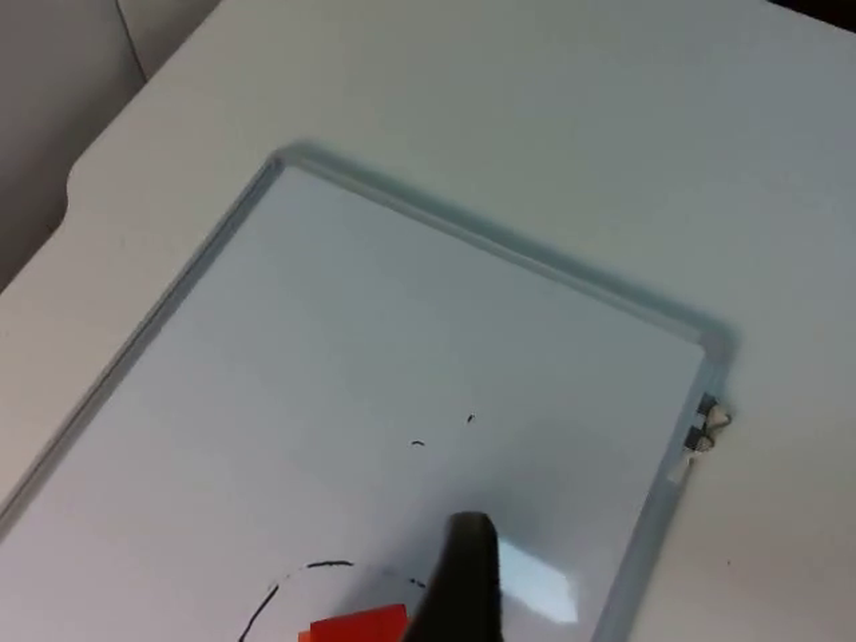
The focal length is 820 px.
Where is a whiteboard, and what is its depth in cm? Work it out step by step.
Pixel: (357, 371)
Opposite edges: (107, 375), (634, 606)
Apparent size = √((634 - 107)² + (606 - 375)²) = 575 px
Physical size ≈ 39.0 cm
Depth = focal length · physical size / apparent size = 820 · 39.0 / 575 = 55.6 cm
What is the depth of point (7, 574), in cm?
52.2
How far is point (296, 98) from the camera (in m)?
0.709
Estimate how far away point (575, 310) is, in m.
0.615
